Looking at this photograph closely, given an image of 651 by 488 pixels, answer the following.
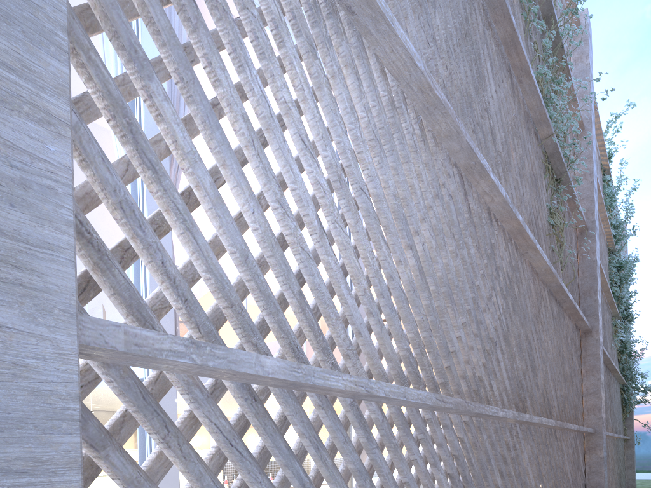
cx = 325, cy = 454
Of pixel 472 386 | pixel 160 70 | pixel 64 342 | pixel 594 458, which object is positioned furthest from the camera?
pixel 594 458

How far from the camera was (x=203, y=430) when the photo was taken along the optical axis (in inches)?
209

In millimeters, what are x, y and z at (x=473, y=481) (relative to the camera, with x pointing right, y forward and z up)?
(520, 1833, -95)

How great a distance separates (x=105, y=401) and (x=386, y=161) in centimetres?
317

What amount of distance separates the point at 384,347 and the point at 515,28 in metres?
1.80

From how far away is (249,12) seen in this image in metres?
0.85

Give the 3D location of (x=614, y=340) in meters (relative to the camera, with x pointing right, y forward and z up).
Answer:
(3.86, 6.99, 1.52)

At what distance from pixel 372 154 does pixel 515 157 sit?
1.53m

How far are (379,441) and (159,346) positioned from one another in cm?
82

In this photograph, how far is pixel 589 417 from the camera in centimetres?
408

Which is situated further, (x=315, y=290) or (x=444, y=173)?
(x=444, y=173)

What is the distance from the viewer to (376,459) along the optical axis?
1.18 m

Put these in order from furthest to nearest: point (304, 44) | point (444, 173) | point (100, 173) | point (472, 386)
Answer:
point (472, 386) > point (444, 173) > point (304, 44) > point (100, 173)

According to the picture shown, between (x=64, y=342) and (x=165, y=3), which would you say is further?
(x=165, y=3)

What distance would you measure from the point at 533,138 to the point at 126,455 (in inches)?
120

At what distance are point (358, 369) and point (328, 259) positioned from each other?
229 mm

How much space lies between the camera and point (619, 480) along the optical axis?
23.1 feet

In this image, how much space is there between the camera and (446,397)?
131 cm

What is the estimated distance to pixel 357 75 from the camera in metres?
1.14

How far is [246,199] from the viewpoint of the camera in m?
0.83

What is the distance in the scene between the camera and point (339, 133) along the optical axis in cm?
108

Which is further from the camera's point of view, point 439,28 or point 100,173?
point 439,28

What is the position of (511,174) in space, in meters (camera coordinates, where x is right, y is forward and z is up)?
(0.82, 2.31, 1.24)
